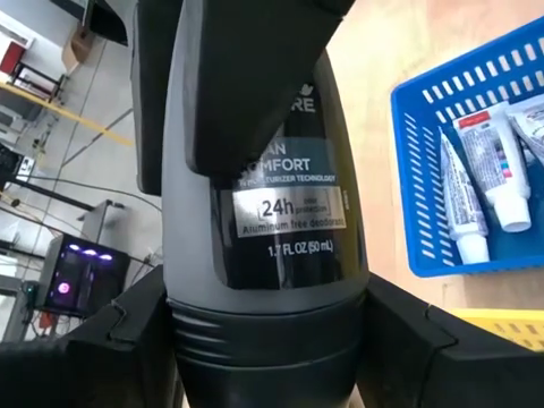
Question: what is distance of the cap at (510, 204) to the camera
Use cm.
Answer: approx. 23.1 cm

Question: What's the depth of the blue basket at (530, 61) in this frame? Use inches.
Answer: approx. 9.7 in

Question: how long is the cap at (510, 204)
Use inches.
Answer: approx. 1.0 in

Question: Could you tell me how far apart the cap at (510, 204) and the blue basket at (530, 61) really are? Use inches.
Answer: approx. 4.0 in

